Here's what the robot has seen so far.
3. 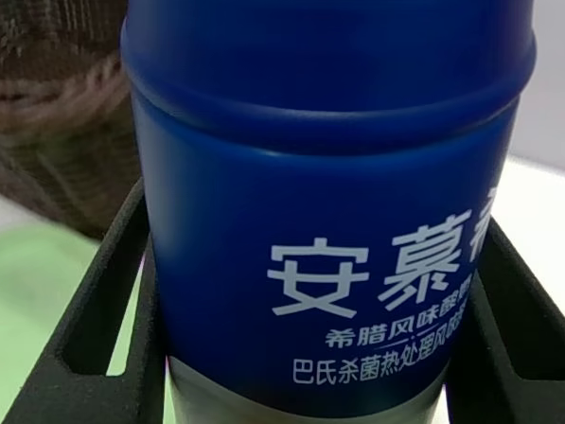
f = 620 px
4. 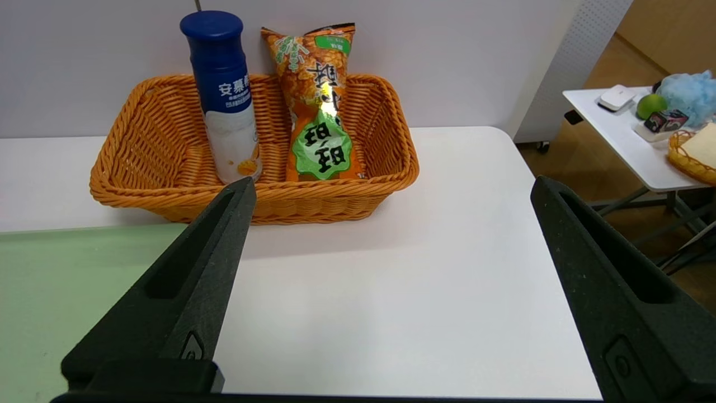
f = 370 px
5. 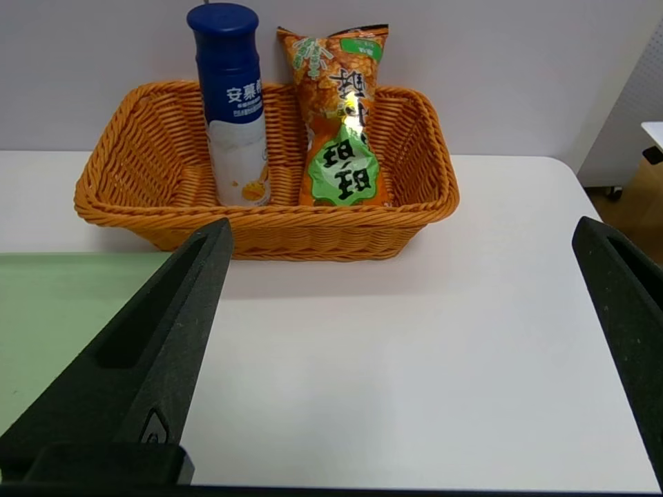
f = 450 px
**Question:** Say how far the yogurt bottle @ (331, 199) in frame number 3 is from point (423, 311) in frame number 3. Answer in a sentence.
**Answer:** The distance of the yogurt bottle @ (331, 199) in frame number 3 from point (423, 311) in frame number 3 is about 2.4 cm.

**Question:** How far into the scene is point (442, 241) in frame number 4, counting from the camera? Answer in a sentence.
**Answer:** The scene depth at point (442, 241) in frame number 4 is 40.2 cm.

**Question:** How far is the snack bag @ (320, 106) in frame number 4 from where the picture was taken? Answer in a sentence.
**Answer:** The picture puts the snack bag @ (320, 106) in frame number 4 at a depth of 36.6 cm.

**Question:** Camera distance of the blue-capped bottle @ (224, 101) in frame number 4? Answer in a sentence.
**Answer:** Relative to the camera, the blue-capped bottle @ (224, 101) in frame number 4 sits at a depth of 32.5 cm.

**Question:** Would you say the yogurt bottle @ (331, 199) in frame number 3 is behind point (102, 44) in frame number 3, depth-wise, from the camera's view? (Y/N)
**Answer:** N

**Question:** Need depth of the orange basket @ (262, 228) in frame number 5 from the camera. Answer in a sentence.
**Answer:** In camera coordinates, the orange basket @ (262, 228) in frame number 5 has a depth of 34.3 cm.

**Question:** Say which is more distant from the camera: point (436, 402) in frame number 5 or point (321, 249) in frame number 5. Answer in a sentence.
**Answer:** Between point (436, 402) in frame number 5 and point (321, 249) in frame number 5, the greater distance from the camera belongs to point (321, 249) in frame number 5.

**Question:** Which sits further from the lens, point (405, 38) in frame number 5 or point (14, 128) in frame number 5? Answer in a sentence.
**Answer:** Between point (14, 128) in frame number 5 and point (405, 38) in frame number 5, the greater distance from the camera belongs to point (14, 128) in frame number 5.

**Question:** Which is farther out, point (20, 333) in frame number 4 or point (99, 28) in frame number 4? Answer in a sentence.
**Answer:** Of point (20, 333) in frame number 4 and point (99, 28) in frame number 4, the one farther from the camera is point (99, 28) in frame number 4.

